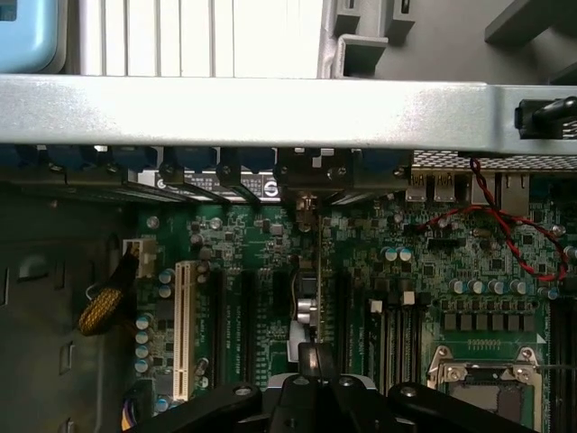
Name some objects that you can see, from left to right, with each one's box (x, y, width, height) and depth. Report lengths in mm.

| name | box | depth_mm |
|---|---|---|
| light blue plastic object | [0, 0, 68, 73] | 215 |
| green computer motherboard | [135, 198, 423, 233] | 234 |
| white PCI slot | [173, 261, 24, 140] | 222 |
| gray plastic part | [318, 0, 259, 85] | 251 |
| gray plastic part | [332, 34, 56, 44] | 227 |
| gray plastic part | [334, 0, 27, 37] | 230 |
| gray plastic part | [384, 0, 31, 45] | 232 |
| gray plastic part | [485, 0, 84, 46] | 224 |

